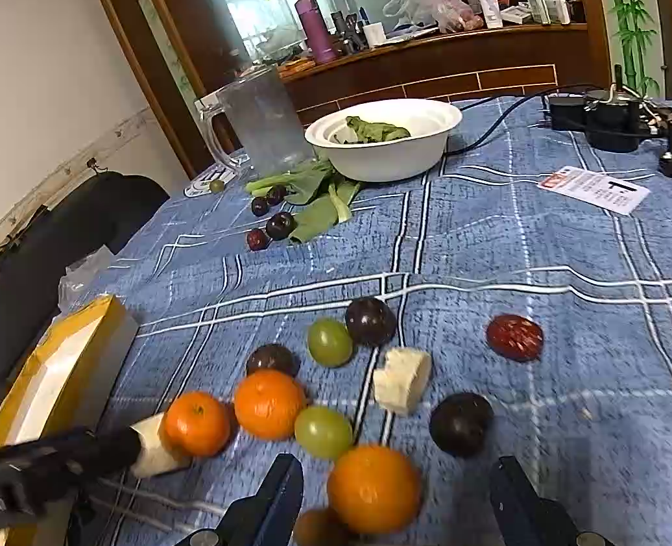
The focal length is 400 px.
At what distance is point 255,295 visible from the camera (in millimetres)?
299

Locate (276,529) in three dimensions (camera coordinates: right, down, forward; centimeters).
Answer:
(-1.6, 5.8, 7.8)

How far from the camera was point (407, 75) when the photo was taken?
96.4 cm

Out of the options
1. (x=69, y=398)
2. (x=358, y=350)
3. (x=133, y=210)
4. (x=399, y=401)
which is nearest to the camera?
(x=399, y=401)

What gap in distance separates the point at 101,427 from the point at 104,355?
6.1 centimetres

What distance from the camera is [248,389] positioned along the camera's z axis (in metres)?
0.184

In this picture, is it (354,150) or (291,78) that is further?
(291,78)

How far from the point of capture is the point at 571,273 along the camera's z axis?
0.198 metres

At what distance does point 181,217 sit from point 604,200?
52.2cm

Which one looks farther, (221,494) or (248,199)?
(248,199)

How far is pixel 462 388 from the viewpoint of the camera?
6.66 inches

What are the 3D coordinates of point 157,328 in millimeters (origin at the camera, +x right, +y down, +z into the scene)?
(-164, 43, 336)

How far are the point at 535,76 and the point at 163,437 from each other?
1062 millimetres

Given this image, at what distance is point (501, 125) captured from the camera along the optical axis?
1.371 ft

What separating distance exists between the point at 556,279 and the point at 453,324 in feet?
0.217

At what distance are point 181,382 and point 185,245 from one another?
0.244 m

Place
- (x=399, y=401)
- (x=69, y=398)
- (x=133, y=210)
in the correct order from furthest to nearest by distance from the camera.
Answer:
(x=133, y=210) → (x=69, y=398) → (x=399, y=401)

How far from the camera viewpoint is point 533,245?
230mm

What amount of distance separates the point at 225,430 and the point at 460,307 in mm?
141

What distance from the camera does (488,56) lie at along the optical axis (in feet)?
2.796

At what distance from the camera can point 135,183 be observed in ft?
4.323

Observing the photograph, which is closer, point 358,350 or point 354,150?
point 358,350

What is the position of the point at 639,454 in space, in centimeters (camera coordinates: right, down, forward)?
(11.4, 6.4, 10.6)
